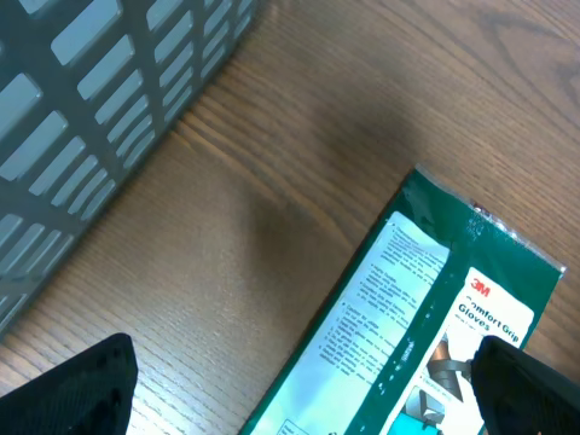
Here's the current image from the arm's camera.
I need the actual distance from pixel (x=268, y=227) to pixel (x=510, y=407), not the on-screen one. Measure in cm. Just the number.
21.2
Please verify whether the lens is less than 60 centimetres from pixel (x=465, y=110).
Yes
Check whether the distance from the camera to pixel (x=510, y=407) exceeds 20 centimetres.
No
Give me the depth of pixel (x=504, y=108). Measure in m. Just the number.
0.331
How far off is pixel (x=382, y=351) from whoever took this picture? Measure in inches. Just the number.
10.1
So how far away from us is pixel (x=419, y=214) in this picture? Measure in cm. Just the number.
29.1
